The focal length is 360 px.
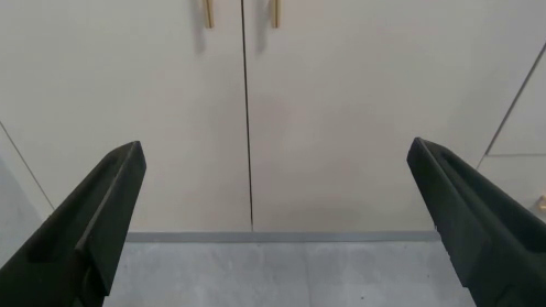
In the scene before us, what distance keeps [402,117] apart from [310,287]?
44.5 centimetres

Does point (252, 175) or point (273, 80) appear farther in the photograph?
point (252, 175)

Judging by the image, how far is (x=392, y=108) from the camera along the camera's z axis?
22.10 inches

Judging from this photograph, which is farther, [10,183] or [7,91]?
[10,183]

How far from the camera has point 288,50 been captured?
1.615ft

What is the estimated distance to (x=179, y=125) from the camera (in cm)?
57.3

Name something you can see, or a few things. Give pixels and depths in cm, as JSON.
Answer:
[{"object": "double cabinet doors", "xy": [248, 86], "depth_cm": 52.9}]

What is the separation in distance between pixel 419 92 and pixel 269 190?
12.22 inches

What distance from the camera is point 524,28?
18.98 inches

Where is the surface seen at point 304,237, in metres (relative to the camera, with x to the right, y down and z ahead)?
(0.078, 0.208, 0.886)

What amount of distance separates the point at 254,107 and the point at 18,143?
423mm

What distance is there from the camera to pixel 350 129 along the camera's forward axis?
1.927 ft

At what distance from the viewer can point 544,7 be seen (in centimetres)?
46.5

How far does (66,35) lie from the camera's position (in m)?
0.468

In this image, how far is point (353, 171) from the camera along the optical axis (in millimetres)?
651

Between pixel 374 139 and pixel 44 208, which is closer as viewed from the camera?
pixel 374 139

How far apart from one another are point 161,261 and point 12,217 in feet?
1.088

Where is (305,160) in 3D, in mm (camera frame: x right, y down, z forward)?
(57, 11, 630)
